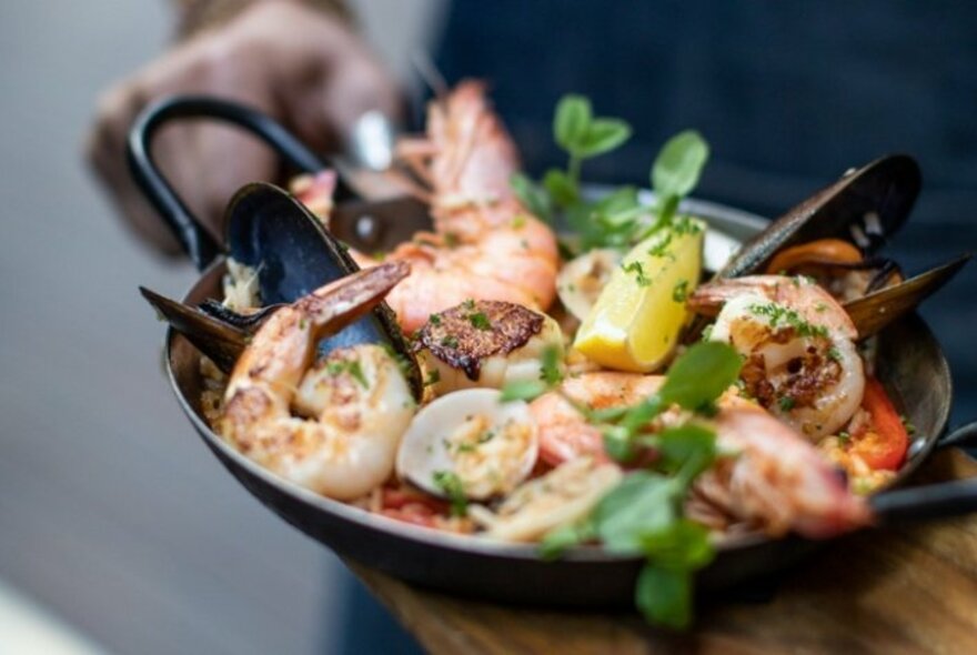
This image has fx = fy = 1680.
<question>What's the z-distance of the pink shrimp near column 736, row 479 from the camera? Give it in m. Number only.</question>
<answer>0.44</answer>
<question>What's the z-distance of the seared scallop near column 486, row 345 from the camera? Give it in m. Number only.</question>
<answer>0.50</answer>
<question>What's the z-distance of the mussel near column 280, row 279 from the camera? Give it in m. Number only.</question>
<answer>0.55</answer>
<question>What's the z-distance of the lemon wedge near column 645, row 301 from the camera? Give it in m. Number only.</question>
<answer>0.53</answer>
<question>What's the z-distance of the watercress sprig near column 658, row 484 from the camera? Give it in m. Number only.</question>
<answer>0.43</answer>
